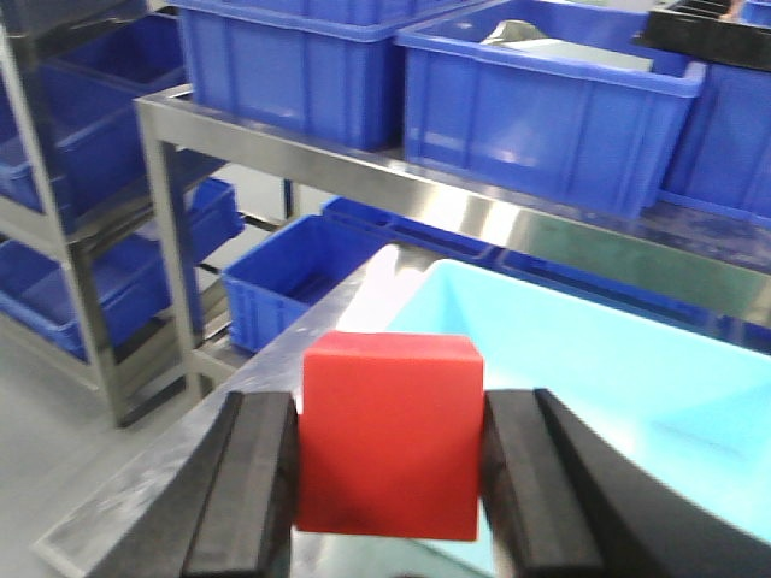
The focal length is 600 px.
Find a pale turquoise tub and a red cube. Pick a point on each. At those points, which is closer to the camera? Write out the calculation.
Pale turquoise tub: pixel (627, 385), depth ≈ 52.4 cm
Red cube: pixel (392, 440), depth ≈ 11.3 cm
Comparison: 11.3 < 52.4
Answer: red cube
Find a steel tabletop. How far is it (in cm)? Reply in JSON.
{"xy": [139, 478], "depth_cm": 44.4}
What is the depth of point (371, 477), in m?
0.117
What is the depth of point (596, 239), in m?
0.654
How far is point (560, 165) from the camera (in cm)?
68.0
